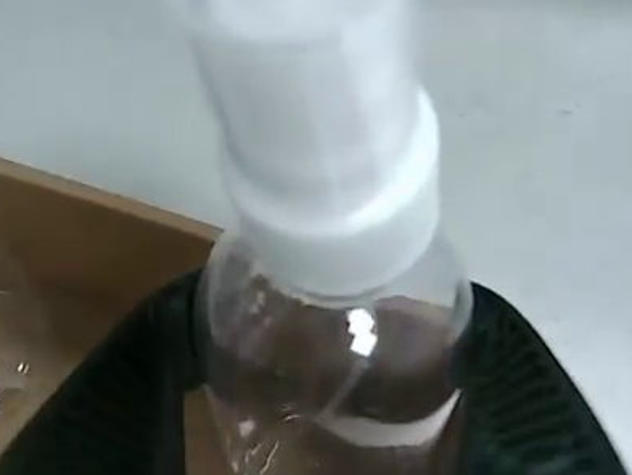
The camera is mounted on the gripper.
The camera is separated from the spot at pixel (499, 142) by 25.4 centimetres.
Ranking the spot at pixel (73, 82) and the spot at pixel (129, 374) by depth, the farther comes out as the spot at pixel (73, 82).
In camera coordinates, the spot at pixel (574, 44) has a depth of 27.9 centimetres.
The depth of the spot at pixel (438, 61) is 27.6 centimetres.
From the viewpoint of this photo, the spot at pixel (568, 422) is 10.0 centimetres away.
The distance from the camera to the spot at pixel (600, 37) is 28.1 centimetres.
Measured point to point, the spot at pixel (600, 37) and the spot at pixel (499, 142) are 7.0 centimetres apart.
